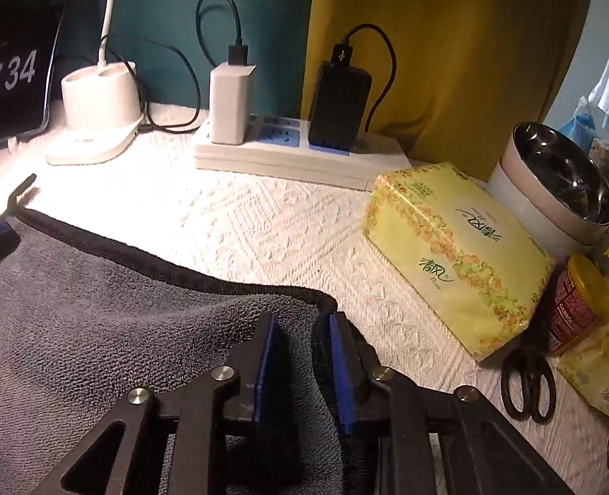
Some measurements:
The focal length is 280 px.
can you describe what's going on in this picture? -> a gripper with two dark jaws is at the edge of a grey cloth with black trim, lying on a surface covered in white textured fabric. behind it there's a white power strip with chargers plugged in, and on the right there's a yellow tissue pack, some stacked bowls and a pair of scissors. teal and mustard yellow fabric hangs in the background.
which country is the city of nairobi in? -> nairobi is in kenya.
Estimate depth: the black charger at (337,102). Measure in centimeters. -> 19.2 cm
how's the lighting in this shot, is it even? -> not really, it's very bright on the left side and dimmer toward the right.
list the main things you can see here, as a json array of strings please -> ["grey cloth with black trim", "gripper jaws", "white power strip", "white plug-in charger", "black plug-in charger", "yellow tissue pack", "stacked bowls", "black-handled scissors", "red and yellow container", "white object with a round base", "dark screen with white digits", "white textured cover", "teal and yellow fabric"]
